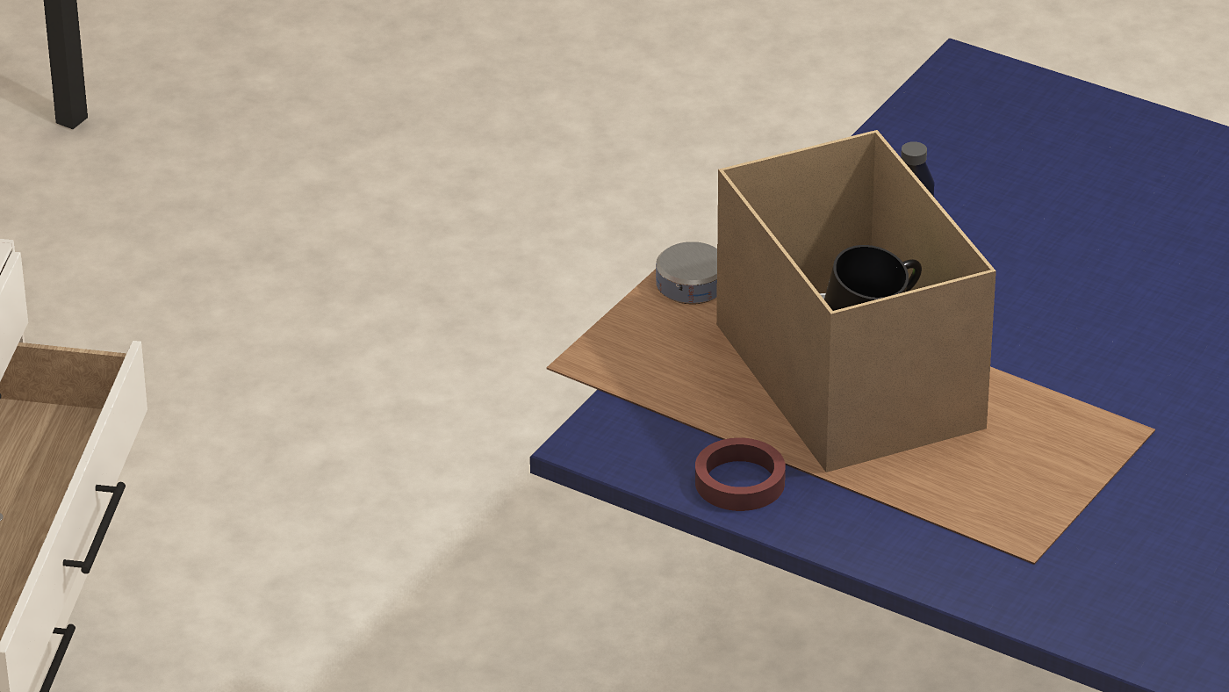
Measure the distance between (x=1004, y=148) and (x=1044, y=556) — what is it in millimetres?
783

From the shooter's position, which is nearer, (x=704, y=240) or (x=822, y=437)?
(x=822, y=437)

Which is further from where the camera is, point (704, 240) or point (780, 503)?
point (704, 240)

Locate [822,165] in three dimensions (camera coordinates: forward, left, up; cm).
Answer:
(492.5, -23.9, 20.7)

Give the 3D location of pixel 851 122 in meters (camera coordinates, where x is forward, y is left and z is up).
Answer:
(6.780, -0.375, 0.353)

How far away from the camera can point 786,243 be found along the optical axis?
16.305 feet

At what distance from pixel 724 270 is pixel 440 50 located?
2097 mm

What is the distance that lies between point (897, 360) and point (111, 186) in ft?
7.299

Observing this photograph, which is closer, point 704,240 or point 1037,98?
point 1037,98

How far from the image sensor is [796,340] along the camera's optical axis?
15.645 ft

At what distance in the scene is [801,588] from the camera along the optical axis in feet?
19.270

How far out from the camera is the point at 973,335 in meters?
4.753

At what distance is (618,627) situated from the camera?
5811mm

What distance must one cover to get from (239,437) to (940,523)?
5.557 feet

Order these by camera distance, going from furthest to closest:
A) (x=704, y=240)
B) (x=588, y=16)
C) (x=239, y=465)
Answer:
1. (x=588, y=16)
2. (x=704, y=240)
3. (x=239, y=465)

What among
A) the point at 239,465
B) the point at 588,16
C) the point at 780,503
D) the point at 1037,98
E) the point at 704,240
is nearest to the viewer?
the point at 780,503

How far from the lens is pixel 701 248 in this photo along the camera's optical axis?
5.065 meters

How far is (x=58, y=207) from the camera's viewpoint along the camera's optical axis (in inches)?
260.05

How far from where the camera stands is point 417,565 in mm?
5918

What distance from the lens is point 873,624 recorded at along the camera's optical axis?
5.813 meters

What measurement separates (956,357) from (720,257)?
33.1 centimetres

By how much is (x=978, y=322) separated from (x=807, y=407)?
214 millimetres

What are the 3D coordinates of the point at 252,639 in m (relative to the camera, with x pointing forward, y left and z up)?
(5.795, 0.489, -0.396)
